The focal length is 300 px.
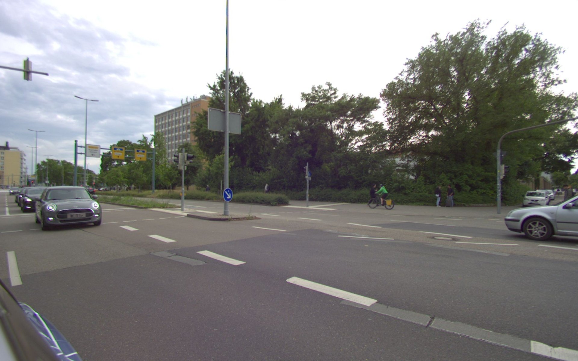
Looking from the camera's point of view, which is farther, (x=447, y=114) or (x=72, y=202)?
(x=447, y=114)

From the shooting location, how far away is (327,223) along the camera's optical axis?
12.1 m

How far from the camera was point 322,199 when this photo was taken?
29959 mm

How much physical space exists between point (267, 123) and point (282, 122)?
204 inches

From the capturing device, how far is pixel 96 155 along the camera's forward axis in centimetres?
4307

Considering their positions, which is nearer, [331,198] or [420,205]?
[420,205]

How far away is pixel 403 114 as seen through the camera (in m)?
27.8

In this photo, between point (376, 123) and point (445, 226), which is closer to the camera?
point (445, 226)

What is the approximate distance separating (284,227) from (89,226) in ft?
23.5

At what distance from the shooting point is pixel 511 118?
872 inches

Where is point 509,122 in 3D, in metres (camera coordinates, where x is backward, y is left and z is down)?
(-23.45, -17.56, -4.32)

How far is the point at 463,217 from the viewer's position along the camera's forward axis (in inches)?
698

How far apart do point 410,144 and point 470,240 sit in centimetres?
3021

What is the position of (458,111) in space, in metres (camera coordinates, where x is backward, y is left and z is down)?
(-28.80, -16.69, -6.34)

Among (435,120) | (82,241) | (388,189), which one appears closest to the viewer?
(82,241)

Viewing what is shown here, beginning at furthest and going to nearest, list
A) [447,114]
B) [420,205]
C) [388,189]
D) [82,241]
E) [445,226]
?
[447,114] > [420,205] > [388,189] > [445,226] > [82,241]

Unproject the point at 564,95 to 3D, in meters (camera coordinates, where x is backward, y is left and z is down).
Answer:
(-22.59, -21.05, -6.17)

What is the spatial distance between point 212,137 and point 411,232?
121 feet

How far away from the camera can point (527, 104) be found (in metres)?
23.3

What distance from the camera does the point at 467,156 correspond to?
3020 cm

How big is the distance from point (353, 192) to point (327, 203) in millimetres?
2675

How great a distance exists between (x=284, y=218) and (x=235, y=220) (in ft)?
9.36

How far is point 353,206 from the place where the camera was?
24880mm
